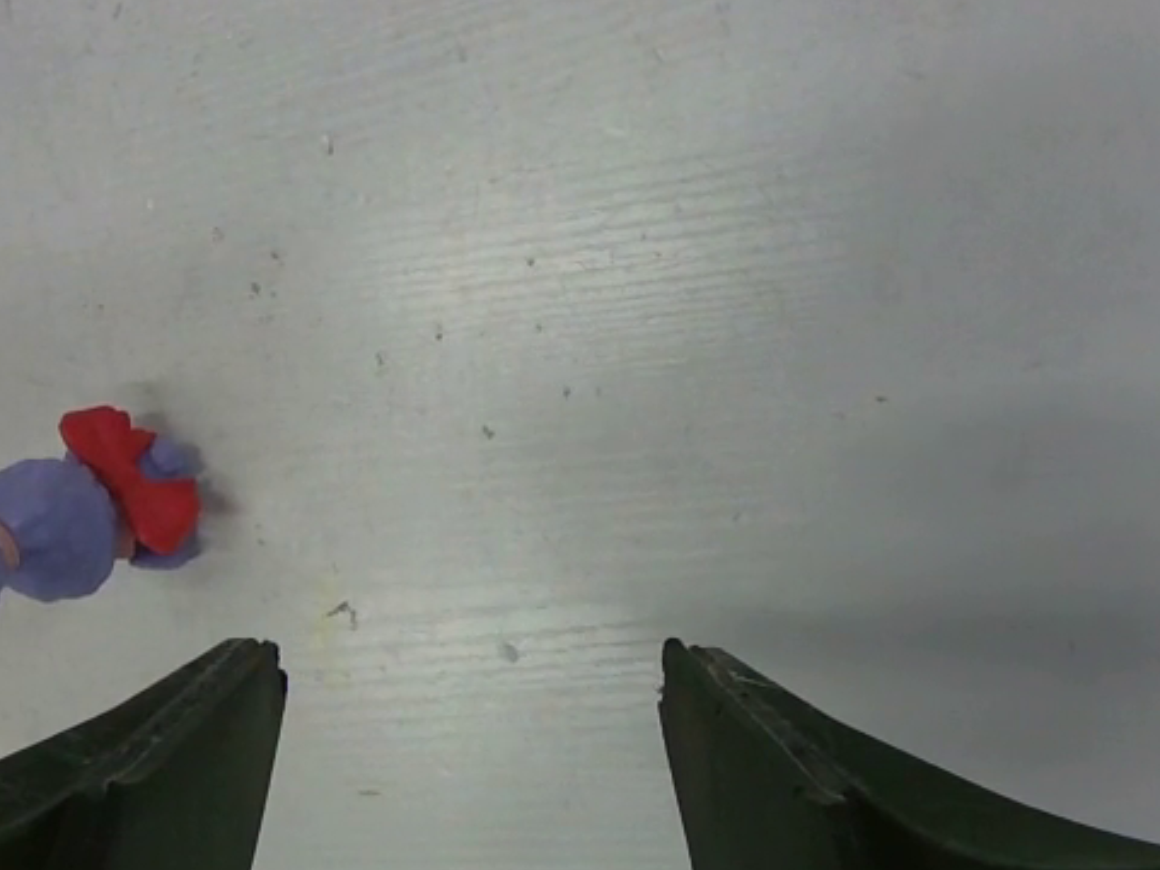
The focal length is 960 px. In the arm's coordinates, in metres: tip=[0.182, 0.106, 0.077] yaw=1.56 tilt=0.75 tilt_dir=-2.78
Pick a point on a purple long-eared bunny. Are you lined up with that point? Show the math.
Purple long-eared bunny: pixel (47, 528)
Where the gripper would land if lowered vertically: (567, 517)
Gap right in the image ≈ -0.109 m
Gap up in the image ≈ -0.002 m
Image right, in the arm's axes = (cos(yaw), sin(yaw)) = (cos(1.56), sin(1.56)) = (0.011, 1.000)
Image up, in the arm's axes = (-sin(yaw), cos(yaw)) = (-1.000, 0.011)
Move = gap right × image right + gap up × image up = -0.109 × (0.011, 1.000) + (-0.002) × (-1.000, 0.011) = (0.001, -0.109) m
Target = tip + move = (0.182, 0.106) + (0.001, -0.109) = (0.183, -0.003) m
Distance to move = √(0.001² + (-0.109)²) = 0.109 m
Lined up (within 0.02 m)? 0.109 ≥ 0.02, so no
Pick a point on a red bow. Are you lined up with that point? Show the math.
Red bow: pixel (158, 508)
Where the gripper would land if lowered vertically: (567, 517)
Gap right in the image ≈ -0.099 m
Gap up in the image ≈ -0.001 m
Image right, in the arm's axes = (cos(yaw), sin(yaw)) = (cos(1.56), sin(1.56)) = (0.011, 1.000)
Image up, in the arm's axes = (-sin(yaw), cos(yaw)) = (-1.000, 0.011)
Move = gap right × image right + gap up × image up = -0.099 × (0.011, 1.000) + (-0.001) × (-1.000, 0.011) = (0.000, -0.099) m
Target = tip + move = (0.182, 0.106) + (0.000, -0.099) = (0.182, 0.007) m
Distance to move = √(0.000² + (-0.099)²) = 0.099 m
Lined up (within 0.02 m)? 0.099 ≥ 0.02, so no
